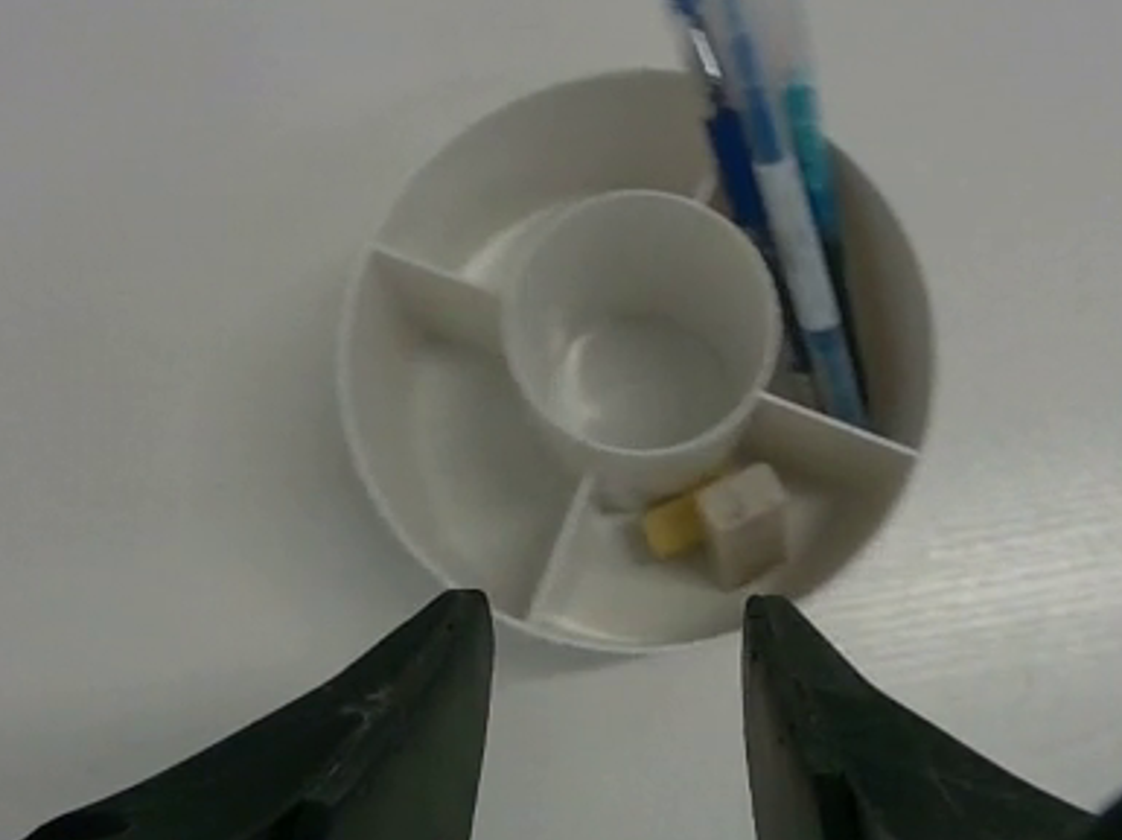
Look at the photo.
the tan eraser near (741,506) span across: 0.9 in
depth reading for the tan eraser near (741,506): 11.2 in
